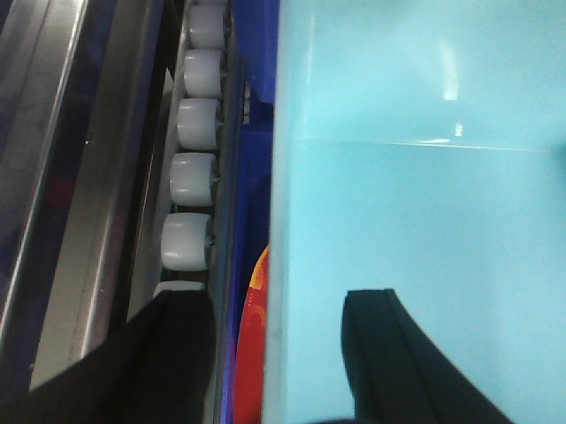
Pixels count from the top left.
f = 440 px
Prompt: Depth to the tub at [424, 221], please.
Response: roughly 22.2 cm

Prompt: From this vantage point, how far off is the spot at [449, 316]?
Response: roughly 21.3 cm

Prompt: Measured from the camera, is the spot at [26, 334] farther than the spot at [290, 327]? (Y/N)
Response: N

Prompt: Let me know whether the spot at [49, 165] is farther from the camera than 40 cm. (Y/N)
Response: N

Prompt: Can you tell if the spot at [287, 304] is more than 10 cm away from the camera? (Y/N)
Response: Y

Prompt: Let me know the depth of the spot at [347, 389].
Response: roughly 23.2 cm

